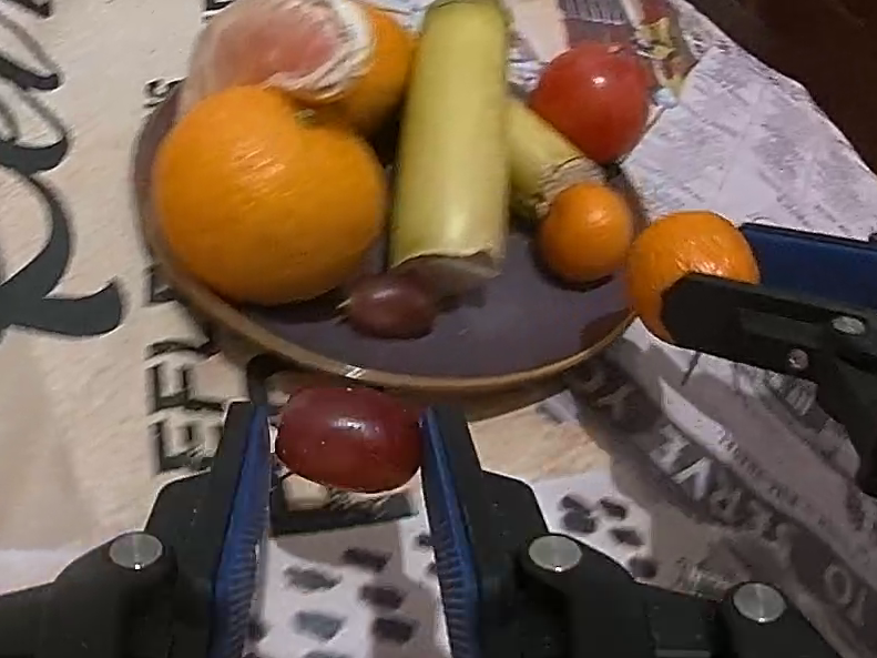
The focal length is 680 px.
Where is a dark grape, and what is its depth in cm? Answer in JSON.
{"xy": [394, 306], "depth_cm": 19.8}
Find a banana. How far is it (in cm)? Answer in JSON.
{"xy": [543, 157], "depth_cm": 23.9}
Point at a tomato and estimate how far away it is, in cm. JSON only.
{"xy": [593, 101], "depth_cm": 25.2}
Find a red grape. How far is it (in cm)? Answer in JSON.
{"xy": [349, 434], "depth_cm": 11.6}
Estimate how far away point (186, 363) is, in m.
0.196
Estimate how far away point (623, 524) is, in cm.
17.8
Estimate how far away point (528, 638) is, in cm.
6.5
